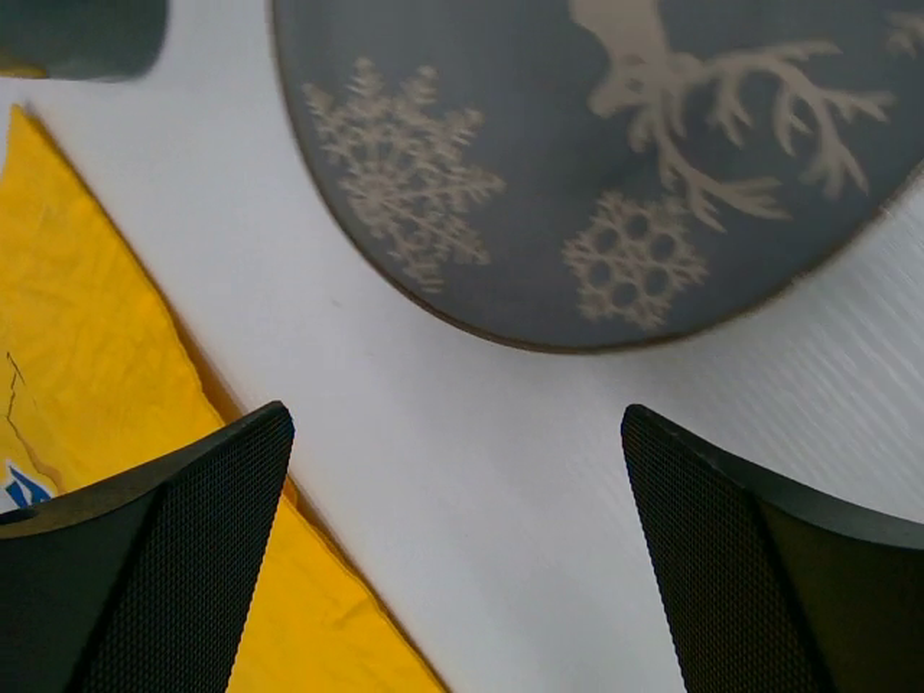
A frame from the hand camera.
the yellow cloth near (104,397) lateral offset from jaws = left 24 cm
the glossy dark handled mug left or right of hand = left
